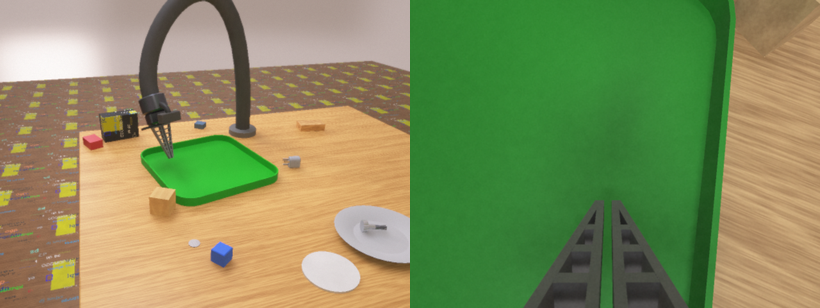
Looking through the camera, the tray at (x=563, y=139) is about 13.7 cm away.
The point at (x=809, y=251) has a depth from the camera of 12.7 cm.
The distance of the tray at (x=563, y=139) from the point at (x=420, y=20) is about 14.7 cm.
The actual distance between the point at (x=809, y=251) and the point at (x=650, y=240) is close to 9.9 cm.
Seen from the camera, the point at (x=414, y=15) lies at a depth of 15.8 cm.
